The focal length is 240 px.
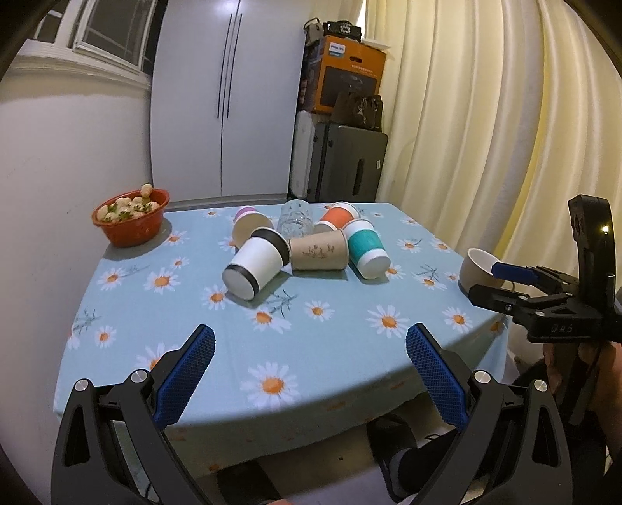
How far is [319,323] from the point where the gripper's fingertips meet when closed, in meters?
0.186

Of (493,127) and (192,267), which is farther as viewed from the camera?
(493,127)

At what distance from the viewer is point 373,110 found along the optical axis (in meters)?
1.184

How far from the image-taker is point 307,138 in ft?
4.780

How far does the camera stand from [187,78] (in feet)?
3.436

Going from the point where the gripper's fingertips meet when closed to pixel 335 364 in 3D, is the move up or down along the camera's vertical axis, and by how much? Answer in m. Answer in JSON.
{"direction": "down", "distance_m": 0.086}

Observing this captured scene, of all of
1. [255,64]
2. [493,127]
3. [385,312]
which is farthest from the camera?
[255,64]

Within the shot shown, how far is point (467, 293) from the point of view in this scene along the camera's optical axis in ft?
1.312

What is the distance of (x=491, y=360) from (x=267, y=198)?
171.1 centimetres

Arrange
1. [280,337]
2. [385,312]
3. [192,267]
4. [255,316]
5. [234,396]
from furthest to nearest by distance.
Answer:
[192,267]
[385,312]
[255,316]
[280,337]
[234,396]

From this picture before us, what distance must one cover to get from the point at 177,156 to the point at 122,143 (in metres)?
0.524

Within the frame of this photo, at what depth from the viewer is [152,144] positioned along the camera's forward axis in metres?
1.202

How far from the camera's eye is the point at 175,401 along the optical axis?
6.5cm

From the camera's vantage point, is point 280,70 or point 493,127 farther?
point 280,70

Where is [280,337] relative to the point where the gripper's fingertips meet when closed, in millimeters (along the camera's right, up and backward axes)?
(-38, -60, -151)

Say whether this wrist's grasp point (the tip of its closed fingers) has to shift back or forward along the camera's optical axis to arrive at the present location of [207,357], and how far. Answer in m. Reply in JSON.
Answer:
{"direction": "back", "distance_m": 0.032}

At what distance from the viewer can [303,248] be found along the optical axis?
370 millimetres

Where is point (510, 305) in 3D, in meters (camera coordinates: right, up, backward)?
(0.143, -0.033, -0.128)

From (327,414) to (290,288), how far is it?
0.191 m

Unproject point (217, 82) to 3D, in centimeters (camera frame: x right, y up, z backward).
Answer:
(-61.3, 114.0, -114.5)

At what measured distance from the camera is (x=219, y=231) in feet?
1.560

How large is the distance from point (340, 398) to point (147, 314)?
0.274 meters

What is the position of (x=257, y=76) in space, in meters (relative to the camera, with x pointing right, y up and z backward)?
(-0.363, 1.209, -1.211)

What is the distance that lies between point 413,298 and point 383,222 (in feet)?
0.981

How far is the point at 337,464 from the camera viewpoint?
43.7cm

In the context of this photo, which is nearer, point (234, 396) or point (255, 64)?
point (234, 396)

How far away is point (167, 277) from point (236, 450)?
28.5 centimetres
